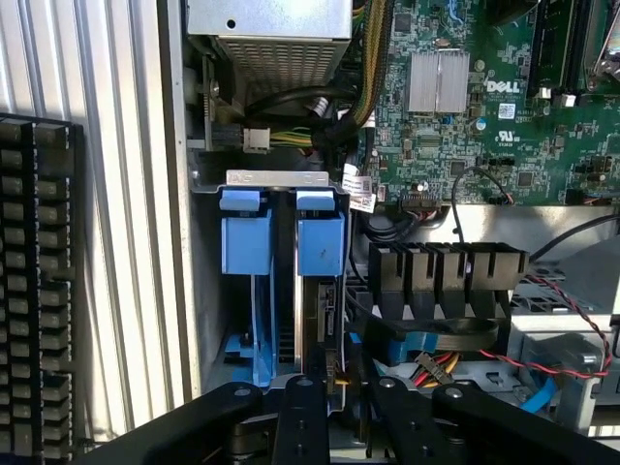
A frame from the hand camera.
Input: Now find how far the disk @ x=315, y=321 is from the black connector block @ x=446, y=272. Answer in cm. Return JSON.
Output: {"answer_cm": 10.5}
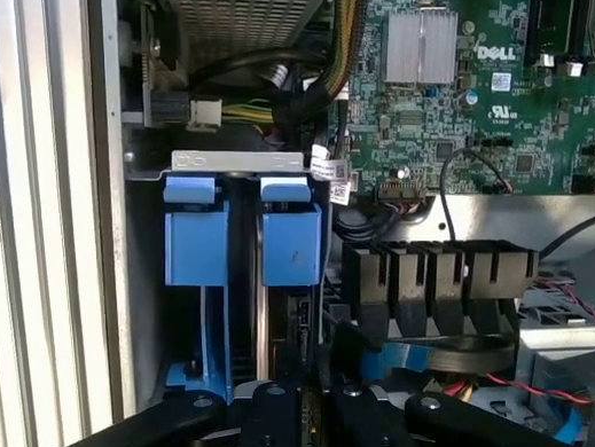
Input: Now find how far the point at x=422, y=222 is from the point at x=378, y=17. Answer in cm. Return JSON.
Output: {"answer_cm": 14.2}
